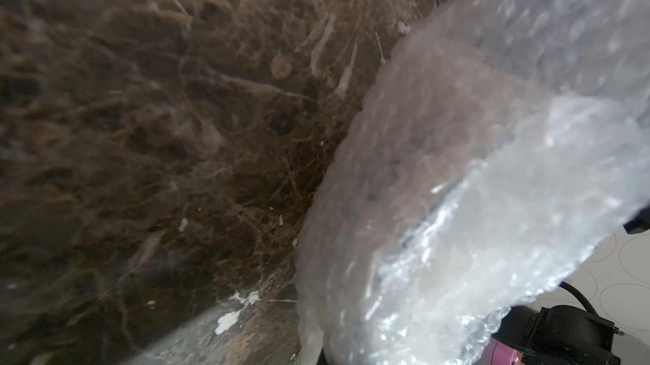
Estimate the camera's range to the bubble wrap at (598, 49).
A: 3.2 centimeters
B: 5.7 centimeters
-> B
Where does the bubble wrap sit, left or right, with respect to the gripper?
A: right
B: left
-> A
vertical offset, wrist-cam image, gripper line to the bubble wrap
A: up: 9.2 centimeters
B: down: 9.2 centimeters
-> A
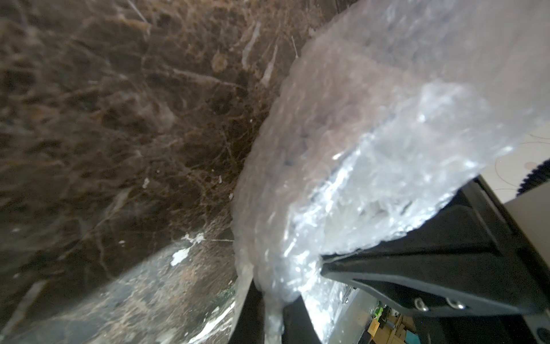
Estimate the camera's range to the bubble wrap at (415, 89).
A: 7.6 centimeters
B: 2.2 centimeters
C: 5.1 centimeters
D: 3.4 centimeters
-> C
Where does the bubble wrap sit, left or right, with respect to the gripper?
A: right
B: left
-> A
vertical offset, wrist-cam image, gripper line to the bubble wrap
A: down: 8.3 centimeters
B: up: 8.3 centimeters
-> B
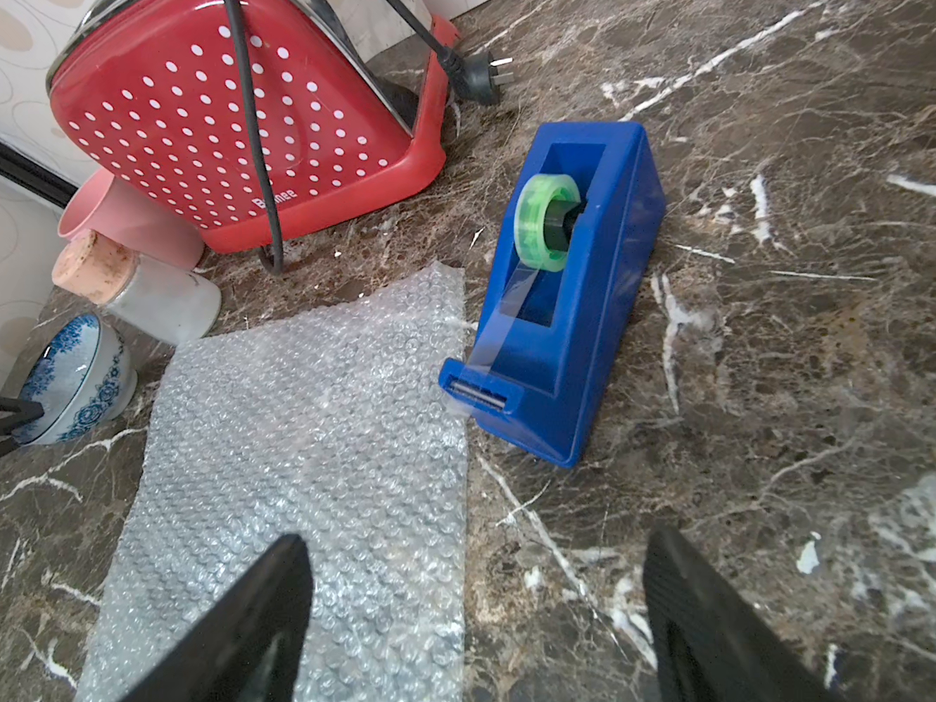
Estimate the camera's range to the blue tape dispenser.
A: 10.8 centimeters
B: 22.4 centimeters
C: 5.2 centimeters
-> B
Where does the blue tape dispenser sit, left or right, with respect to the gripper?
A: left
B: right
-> B
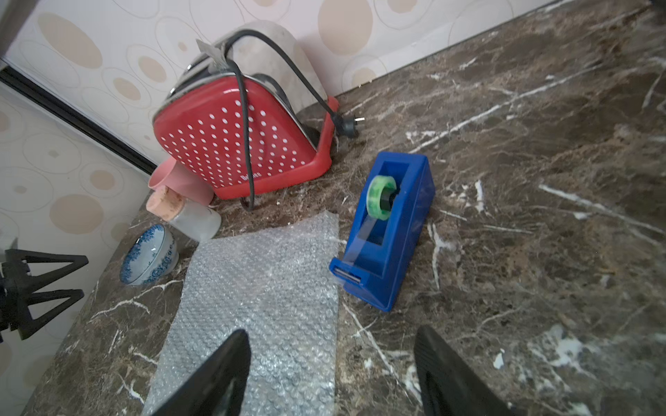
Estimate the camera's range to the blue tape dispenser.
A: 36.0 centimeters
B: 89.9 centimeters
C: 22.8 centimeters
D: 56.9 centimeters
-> C
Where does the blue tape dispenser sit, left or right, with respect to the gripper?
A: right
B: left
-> A
